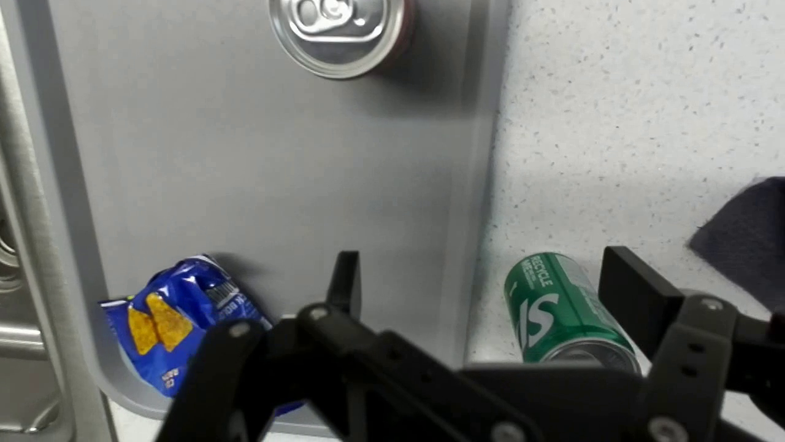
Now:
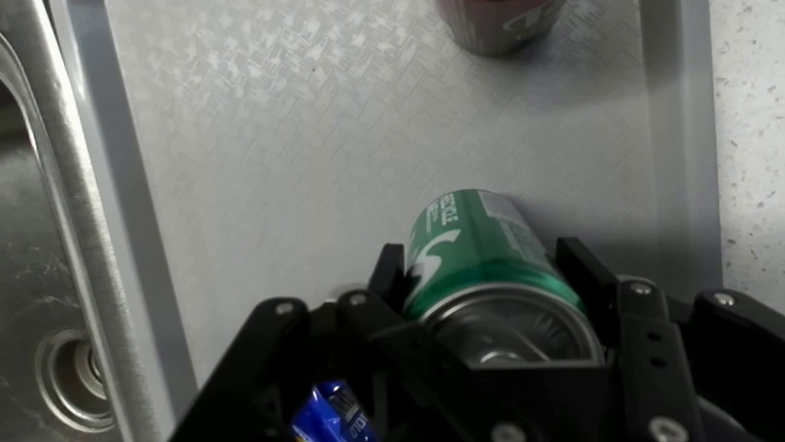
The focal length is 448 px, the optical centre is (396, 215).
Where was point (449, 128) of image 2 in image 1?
[322, 113]
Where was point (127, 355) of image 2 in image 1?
[41, 237]
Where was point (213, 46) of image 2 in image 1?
[135, 0]
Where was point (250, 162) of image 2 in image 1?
[161, 104]
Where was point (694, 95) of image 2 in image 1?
[480, 131]
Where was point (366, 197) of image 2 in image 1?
[253, 151]
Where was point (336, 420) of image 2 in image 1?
[209, 306]
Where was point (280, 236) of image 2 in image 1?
[182, 166]
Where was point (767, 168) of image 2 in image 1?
[523, 184]
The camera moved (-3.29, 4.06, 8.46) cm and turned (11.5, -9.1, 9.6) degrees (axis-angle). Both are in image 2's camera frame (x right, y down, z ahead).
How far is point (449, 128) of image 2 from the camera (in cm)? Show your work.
In image 1: (322, 113)
Lens distortion: small
Corrected for the turn = (322, 113) rotated by (-11.5, 9.1, -9.6) degrees = (387, 213)
Disparity in y = 213 − 128 = 85 px
Pixels from centre = 213 − 215 = -2 px
Depth = (focal length × move down − pixels from centre × move ahead) / disparity = (448 × 4.06 − (-2) × 8.46) / 85 = (1818.88 − (-16.92)) / 85 = 1835.8 / 85 = 21.6 cm
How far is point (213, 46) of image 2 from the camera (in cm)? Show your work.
In image 1: (135, 0)
Lens distortion: small
Corrected for the turn = (135, 0) rotated by (-11.5, 9.1, -9.6) degrees = (215, 147)
Disparity in y = 147 − 46 = 101 px
Pixels from centre = 147 − 215 = -68 px
Depth = (focal length × move down − pixels from centre × move ahead) / disparity = (448 × 4.06 − (-68) × 8.46) / 101 = (1818.88 − (-575.28)) / 101 = 2394.16 / 101 = 23.7 cm
